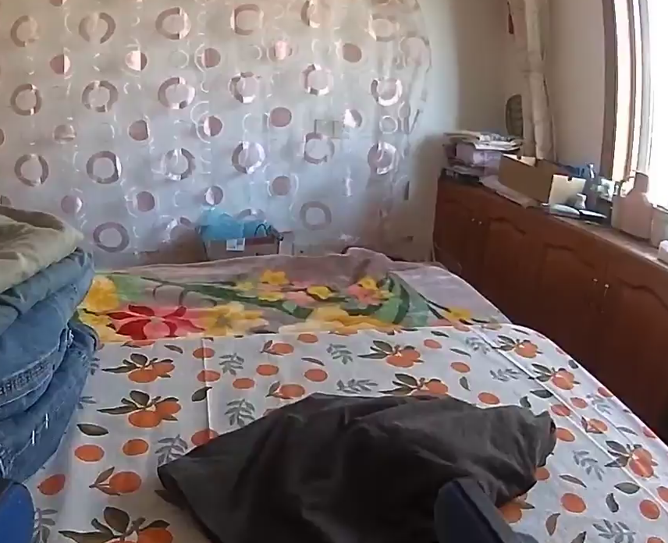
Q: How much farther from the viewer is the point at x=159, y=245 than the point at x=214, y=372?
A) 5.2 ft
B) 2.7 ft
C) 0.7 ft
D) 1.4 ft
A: A
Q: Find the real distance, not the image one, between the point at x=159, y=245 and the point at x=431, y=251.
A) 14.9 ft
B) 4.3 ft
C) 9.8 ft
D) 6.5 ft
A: B
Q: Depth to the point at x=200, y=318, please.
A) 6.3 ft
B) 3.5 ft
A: B
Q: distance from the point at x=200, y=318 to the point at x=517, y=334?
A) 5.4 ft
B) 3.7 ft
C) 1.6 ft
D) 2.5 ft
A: D
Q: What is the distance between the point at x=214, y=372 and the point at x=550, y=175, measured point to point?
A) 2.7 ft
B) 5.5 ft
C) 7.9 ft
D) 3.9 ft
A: B
